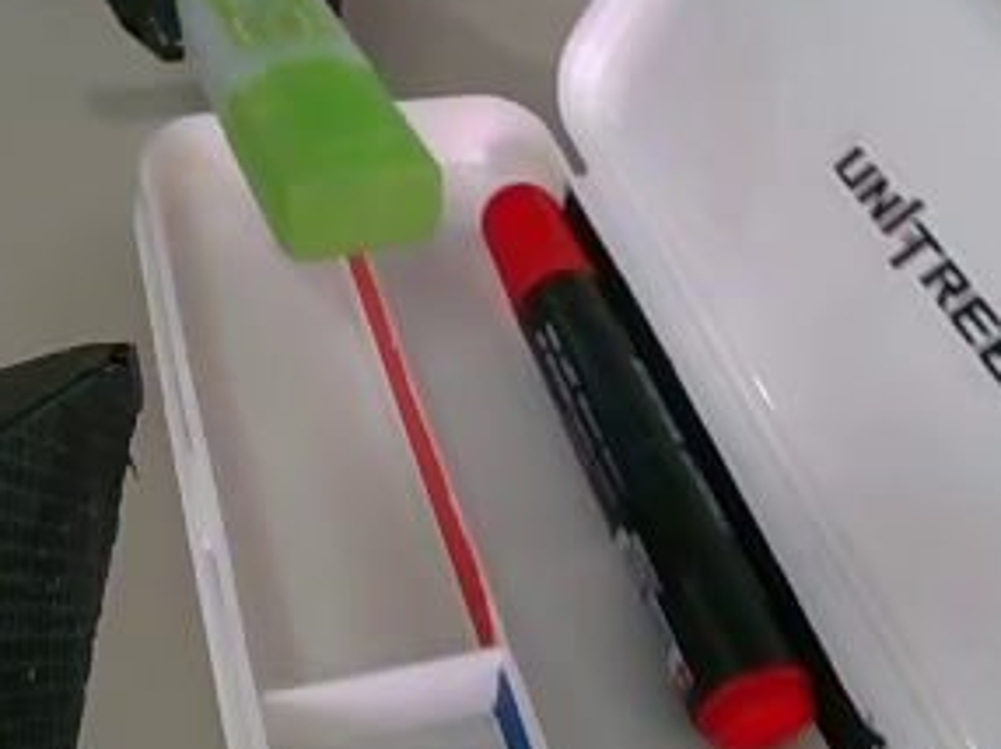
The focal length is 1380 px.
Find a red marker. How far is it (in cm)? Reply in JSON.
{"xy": [747, 691], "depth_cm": 19.7}
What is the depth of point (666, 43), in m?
0.29
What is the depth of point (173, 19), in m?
0.26
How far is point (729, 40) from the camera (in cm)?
28.2
